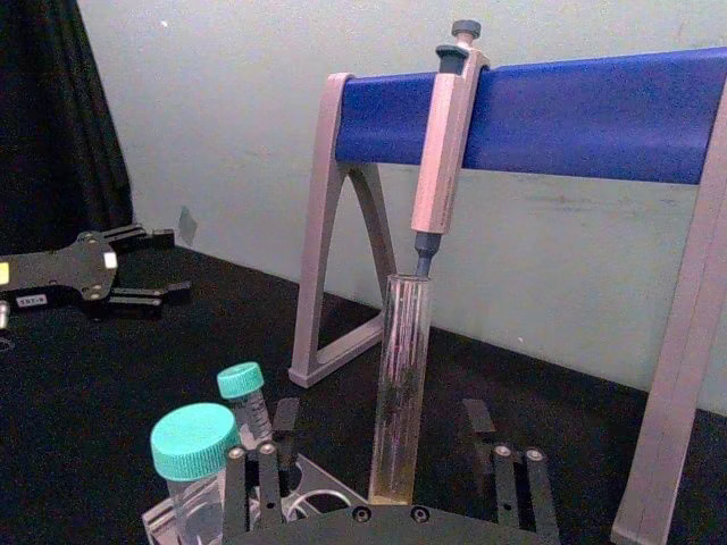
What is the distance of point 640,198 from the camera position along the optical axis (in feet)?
1.166

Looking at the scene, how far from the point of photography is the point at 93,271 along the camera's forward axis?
0.346 m

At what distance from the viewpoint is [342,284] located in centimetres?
60.5

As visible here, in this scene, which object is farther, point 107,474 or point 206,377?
point 206,377

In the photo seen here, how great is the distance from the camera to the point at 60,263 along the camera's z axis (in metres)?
0.346

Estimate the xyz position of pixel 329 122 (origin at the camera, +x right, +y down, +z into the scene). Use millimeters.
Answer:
(-26, -126, 374)

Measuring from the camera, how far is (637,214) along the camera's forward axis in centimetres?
36.0

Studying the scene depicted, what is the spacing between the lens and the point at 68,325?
1.809ft

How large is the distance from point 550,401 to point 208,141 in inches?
23.85

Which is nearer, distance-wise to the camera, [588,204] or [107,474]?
[107,474]

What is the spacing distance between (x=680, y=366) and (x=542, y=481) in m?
0.159

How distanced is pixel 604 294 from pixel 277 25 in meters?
0.475

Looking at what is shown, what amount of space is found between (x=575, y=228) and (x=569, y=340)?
0.359 feet

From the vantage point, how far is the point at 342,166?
39.0 centimetres

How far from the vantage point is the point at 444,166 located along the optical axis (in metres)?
0.289

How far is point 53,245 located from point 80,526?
31.55 inches

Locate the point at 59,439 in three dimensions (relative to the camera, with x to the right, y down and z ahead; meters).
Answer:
(-0.247, 0.137, 0.363)

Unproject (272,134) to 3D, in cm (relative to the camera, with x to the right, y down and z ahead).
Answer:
(-12.1, -18.9, 60.9)

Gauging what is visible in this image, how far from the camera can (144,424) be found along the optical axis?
1.238 feet

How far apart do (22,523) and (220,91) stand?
0.559 metres

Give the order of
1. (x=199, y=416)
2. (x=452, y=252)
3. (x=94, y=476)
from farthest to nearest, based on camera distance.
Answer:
1. (x=452, y=252)
2. (x=94, y=476)
3. (x=199, y=416)

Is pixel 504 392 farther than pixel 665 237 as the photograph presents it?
Yes

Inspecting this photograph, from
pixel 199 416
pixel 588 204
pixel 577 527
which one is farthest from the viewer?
pixel 588 204
